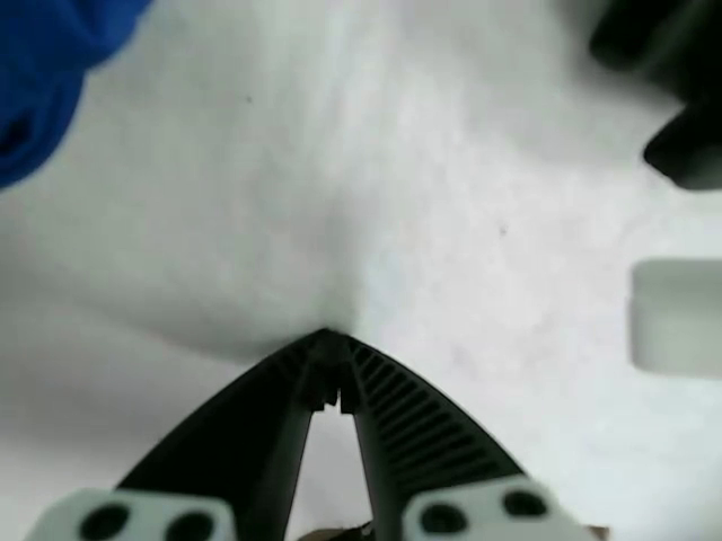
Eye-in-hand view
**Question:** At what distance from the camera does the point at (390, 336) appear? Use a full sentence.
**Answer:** The estimated depth of the point at (390, 336) from the camera is 11.5 centimeters.

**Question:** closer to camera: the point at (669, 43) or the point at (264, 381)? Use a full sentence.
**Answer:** Of the point at (669, 43) and the point at (264, 381), nearest the camera position is the point at (669, 43).

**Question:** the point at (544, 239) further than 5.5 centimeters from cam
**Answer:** Yes

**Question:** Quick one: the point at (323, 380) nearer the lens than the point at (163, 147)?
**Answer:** No

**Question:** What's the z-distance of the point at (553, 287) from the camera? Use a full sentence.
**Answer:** The point at (553, 287) is at a depth of 11.0 centimeters.

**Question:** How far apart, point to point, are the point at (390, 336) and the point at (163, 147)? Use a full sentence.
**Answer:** The distance of the point at (390, 336) from the point at (163, 147) is about 6.1 centimeters.

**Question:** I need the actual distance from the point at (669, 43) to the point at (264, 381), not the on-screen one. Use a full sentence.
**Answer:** Measured in 3D, the distance from the point at (669, 43) to the point at (264, 381) is 8.9 centimeters.

